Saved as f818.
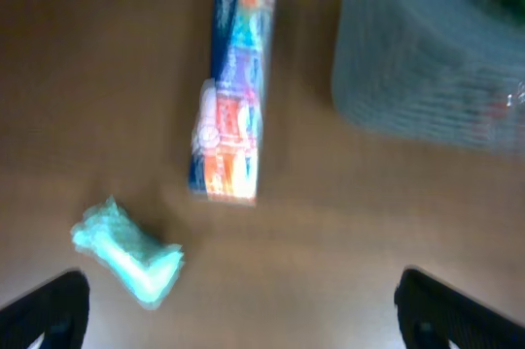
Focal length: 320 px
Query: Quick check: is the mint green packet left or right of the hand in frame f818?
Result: left
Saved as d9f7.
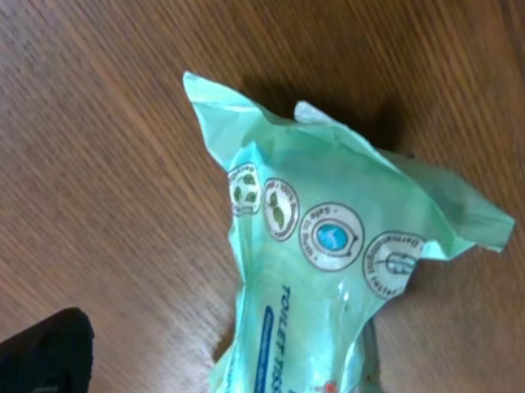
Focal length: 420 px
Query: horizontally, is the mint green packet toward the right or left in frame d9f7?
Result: right
